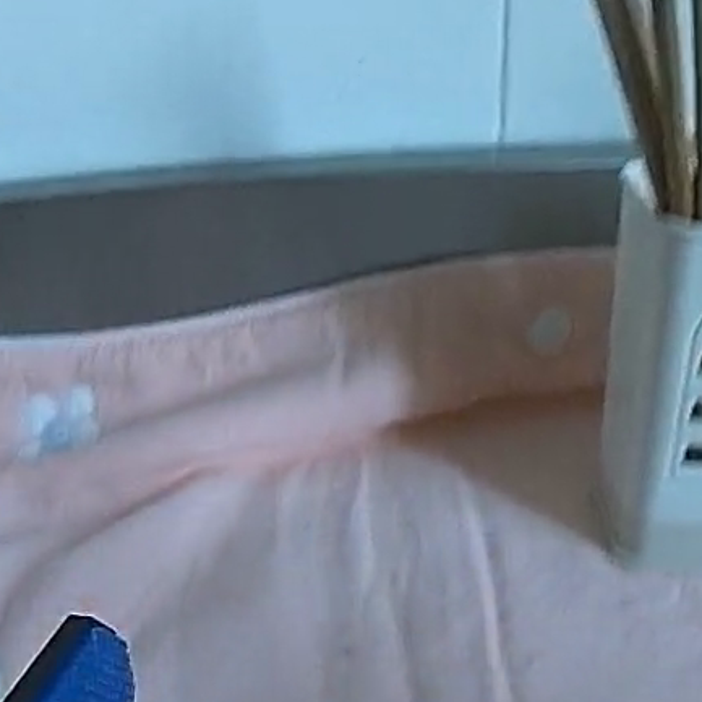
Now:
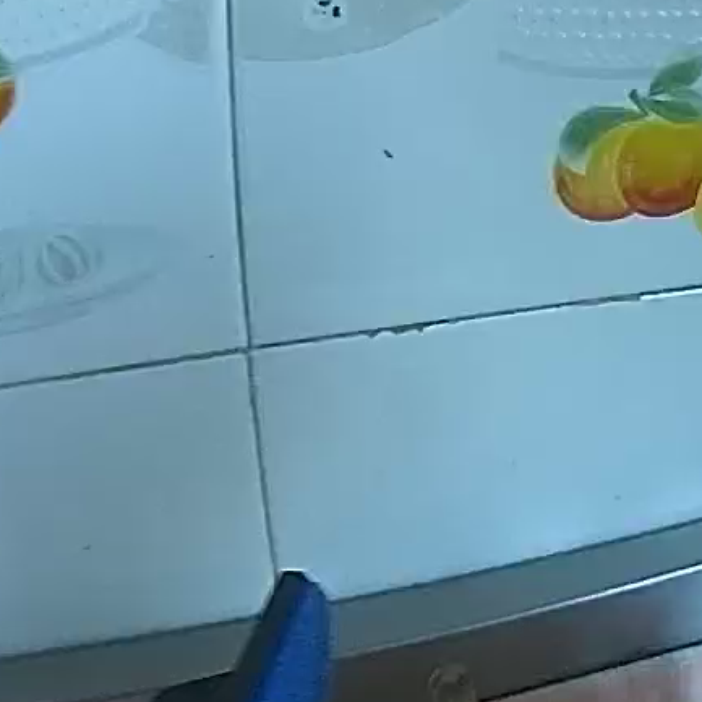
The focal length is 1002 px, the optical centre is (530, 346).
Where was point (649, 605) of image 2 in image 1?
out of view
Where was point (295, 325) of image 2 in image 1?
out of view
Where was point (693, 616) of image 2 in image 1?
out of view
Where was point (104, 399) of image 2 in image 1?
out of view
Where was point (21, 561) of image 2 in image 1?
[307, 67]
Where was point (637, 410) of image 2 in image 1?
out of view
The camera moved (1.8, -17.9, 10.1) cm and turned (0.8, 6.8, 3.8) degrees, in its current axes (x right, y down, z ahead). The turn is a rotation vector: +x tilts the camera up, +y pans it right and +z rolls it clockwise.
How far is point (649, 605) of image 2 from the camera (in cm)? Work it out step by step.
In image 1: out of view, so can't triangulate
Depth ≈ 38.5 cm
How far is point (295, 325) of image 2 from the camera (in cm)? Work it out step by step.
In image 1: out of view, so can't triangulate
Depth ≈ 30.1 cm
